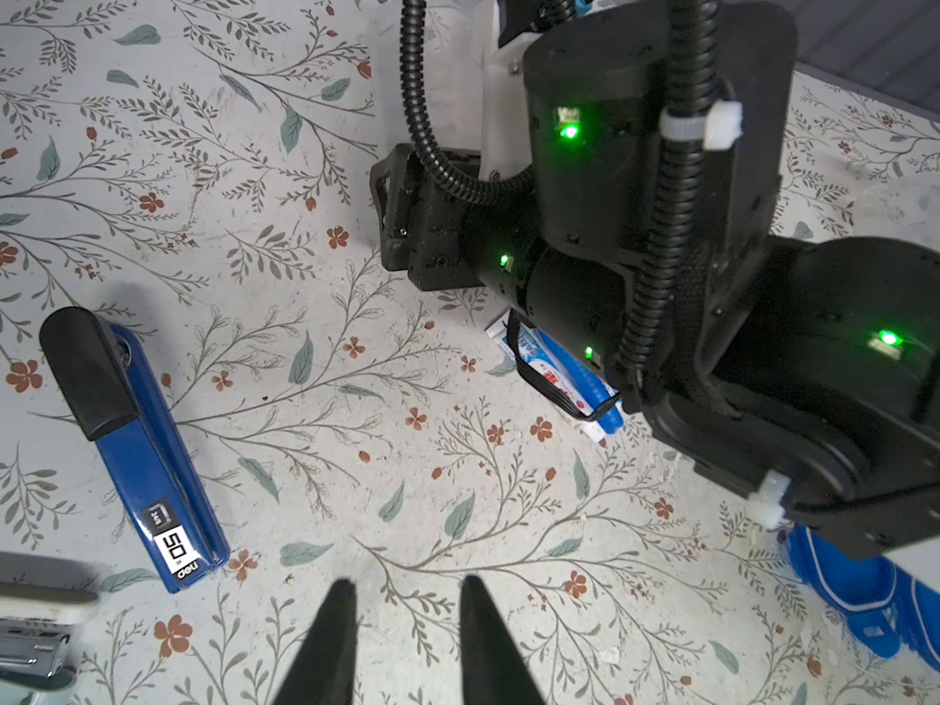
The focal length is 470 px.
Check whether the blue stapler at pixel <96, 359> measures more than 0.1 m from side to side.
Nope
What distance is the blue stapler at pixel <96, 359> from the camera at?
23.6 cm
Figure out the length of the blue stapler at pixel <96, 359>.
14.4 cm
